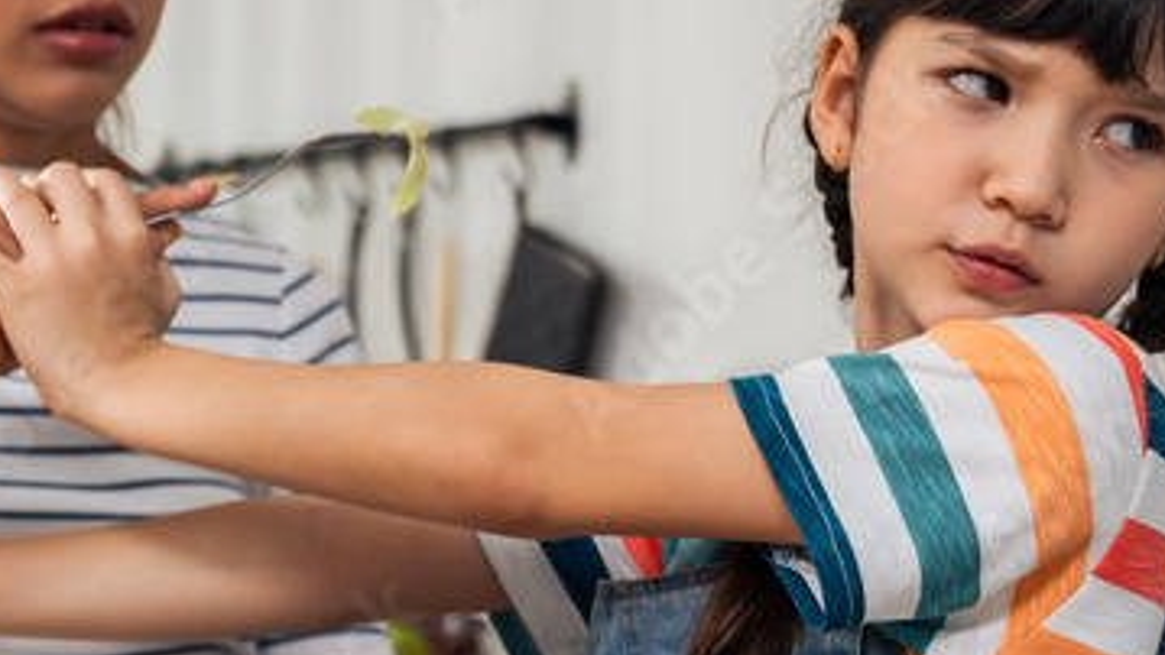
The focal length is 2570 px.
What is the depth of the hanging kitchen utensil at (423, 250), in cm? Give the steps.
Edges: (433, 141), (433, 357)
Real span ~ 25.4 cm
Span in pixels = 357 - 141 = 216 px
Distance from the camera = focal length * real span / span in pixels = 2570 * 25.4 / 216 = 302.2 cm
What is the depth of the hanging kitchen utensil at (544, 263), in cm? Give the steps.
Edges: (516, 166), (487, 361)
Real span ~ 21.4 cm
Span in pixels = sqrt((516 - 487)**2 + (361 - 166)**2) = 197 px
Distance from the camera = focal length * real span / span in pixels = 2570 * 21.4 / 197 = 279.2 cm
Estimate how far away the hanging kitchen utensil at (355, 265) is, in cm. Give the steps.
Edges: (370, 165), (356, 343)
Real span ~ 21.5 cm
Span in pixels = sqrt((370 - 356)**2 + (343 - 165)**2) = 179 px
Distance from the camera = focal length * real span / span in pixels = 2570 * 21.5 / 179 = 308.7 cm
